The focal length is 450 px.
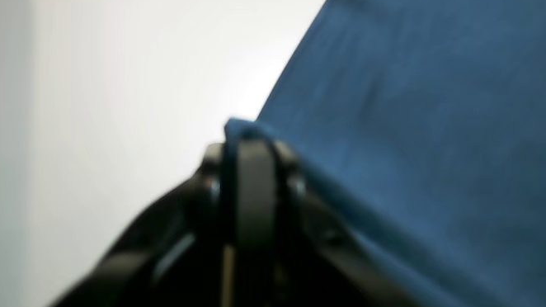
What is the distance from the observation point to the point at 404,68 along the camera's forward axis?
0.30 metres

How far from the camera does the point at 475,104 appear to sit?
29.5 cm

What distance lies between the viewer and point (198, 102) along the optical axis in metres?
0.25

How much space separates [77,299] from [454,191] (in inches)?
9.52

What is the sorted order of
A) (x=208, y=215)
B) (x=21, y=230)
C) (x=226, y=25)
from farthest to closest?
(x=226, y=25), (x=21, y=230), (x=208, y=215)

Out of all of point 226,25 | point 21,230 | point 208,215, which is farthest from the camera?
point 226,25

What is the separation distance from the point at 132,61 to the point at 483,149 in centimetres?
21.4

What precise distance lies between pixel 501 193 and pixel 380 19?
132 millimetres

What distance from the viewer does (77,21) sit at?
0.26m

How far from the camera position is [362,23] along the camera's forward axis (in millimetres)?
302

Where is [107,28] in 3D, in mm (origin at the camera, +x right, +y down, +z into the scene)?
(-95, -71, 259)

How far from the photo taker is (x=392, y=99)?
0.28 metres

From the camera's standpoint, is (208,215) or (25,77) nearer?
(208,215)

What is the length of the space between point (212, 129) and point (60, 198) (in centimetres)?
8.7

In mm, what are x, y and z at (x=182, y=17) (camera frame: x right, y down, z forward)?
(-54, -80, 273)

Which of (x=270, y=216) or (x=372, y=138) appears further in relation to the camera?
(x=372, y=138)

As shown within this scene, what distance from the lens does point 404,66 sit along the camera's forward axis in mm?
297

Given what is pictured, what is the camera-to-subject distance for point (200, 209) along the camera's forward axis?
9.5cm

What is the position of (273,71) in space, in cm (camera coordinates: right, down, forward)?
(0.0, -4.8, 27.3)

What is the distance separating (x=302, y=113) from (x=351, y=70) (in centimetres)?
4.6

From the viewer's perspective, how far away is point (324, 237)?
0.09 metres

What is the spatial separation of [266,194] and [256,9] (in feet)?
0.69
